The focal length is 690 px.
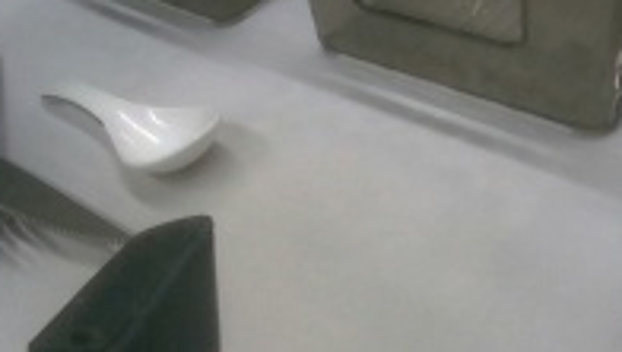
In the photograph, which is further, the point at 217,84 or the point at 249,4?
the point at 249,4

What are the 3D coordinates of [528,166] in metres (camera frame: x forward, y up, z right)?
(0.253, 0.003, 0.082)

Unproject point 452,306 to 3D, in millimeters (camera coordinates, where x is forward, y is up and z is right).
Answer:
(215, -42, 45)

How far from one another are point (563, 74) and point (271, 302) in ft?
0.437

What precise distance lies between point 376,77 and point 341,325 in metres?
0.133

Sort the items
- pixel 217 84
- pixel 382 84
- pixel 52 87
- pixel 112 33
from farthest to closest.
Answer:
pixel 112 33 > pixel 52 87 > pixel 217 84 > pixel 382 84

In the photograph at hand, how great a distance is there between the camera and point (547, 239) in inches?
8.87

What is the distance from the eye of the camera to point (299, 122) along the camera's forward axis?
30.3 centimetres

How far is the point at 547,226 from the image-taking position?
0.230 metres

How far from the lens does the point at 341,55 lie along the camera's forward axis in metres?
0.334

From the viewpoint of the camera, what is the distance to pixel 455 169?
259 mm

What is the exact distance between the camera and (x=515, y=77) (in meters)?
0.263

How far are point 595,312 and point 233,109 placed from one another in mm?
184

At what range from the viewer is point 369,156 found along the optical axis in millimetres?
276

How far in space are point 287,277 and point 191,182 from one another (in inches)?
2.81

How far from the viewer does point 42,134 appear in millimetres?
339

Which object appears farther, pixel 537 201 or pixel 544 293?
pixel 537 201

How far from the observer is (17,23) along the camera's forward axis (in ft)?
1.417

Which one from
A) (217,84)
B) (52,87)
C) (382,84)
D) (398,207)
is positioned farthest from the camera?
(52,87)

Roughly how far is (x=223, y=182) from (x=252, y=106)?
50 millimetres

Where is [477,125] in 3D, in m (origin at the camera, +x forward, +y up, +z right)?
(0.275, 0.020, 0.068)

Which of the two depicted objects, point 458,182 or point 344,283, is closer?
point 344,283
